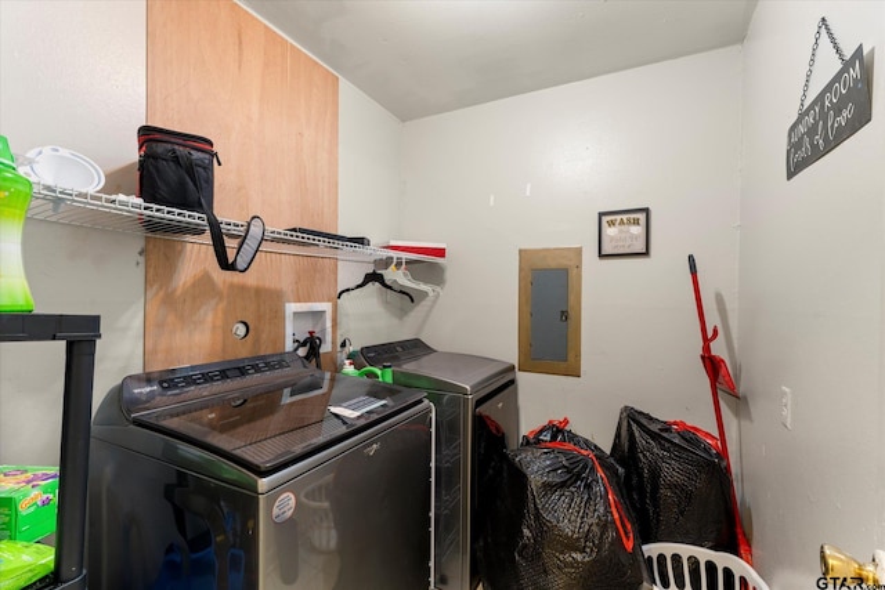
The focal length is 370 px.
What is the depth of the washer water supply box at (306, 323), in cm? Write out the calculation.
Edges: (322, 302), (322, 352)
Real span ~ 25.9 cm
Span in pixels = 352 - 302 = 50 px
Depth = focal length * real span / span in pixels = 370 * 25.9 / 50 = 191.7 cm
